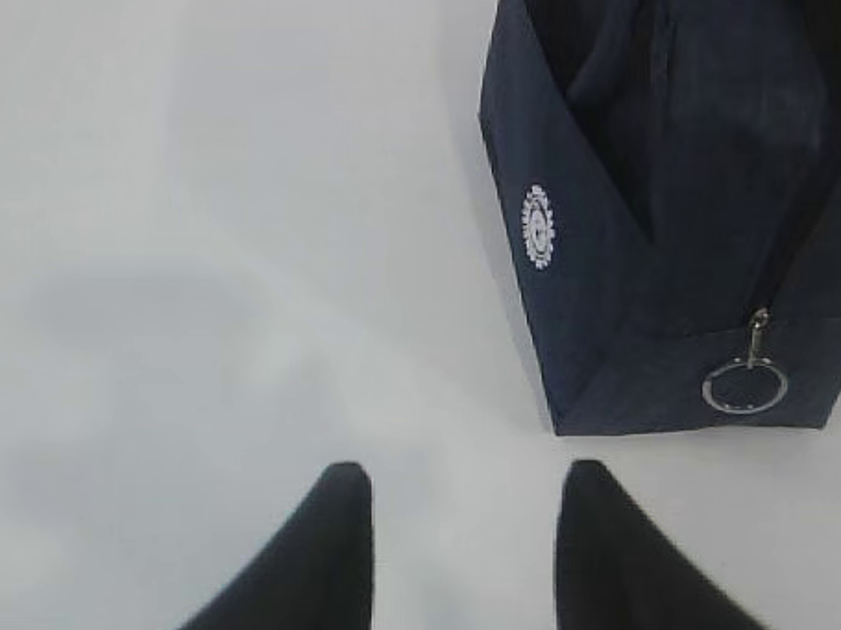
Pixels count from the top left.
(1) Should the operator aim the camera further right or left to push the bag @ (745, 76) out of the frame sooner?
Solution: left
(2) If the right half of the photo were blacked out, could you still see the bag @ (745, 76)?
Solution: no
